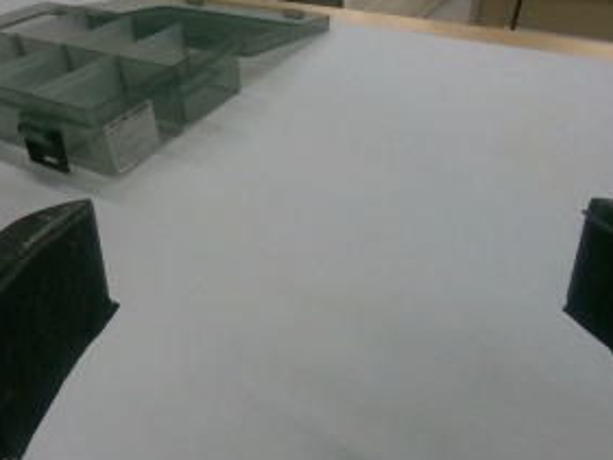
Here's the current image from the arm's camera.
Q1. What's the distance from my viewpoint to the point at (x=145, y=22)? Answer in a sentence.
A1. The camera depth at the point at (x=145, y=22) is 34.5cm.

Q2. what is distance of the box seen at (x=75, y=73) to the camera
Answer in a sentence.
A2. The depth of the box seen at (x=75, y=73) is 26.7cm.

Q3. How far does the box seen at (x=75, y=73) sit from the point at (x=467, y=367)? Answer in a sentence.
A3. Measured in 3D, the distance from the point at (x=467, y=367) to the box seen at (x=75, y=73) is 25.4cm.

Q4. I need to know which is nearer the camera, the point at (x=304, y=362) or the point at (x=326, y=149). Answer in a sentence.
A4. In this photo, of the point at (x=304, y=362) and the point at (x=326, y=149), the one closer to the camera is the point at (x=304, y=362).

Q5. I'd like the distance from the camera to the point at (x=173, y=234). Answer in a sentence.
A5. Seen from the camera, the point at (x=173, y=234) lies at a depth of 22.4cm.

Q6. the point at (x=446, y=312) further than 40cm from cam
Answer yes or no.
A6. No.

Q7. Depth estimate for the point at (x=262, y=114), please. Answer in a sentence.
A7. Relative to the camera, the point at (x=262, y=114) sits at a depth of 31.3cm.

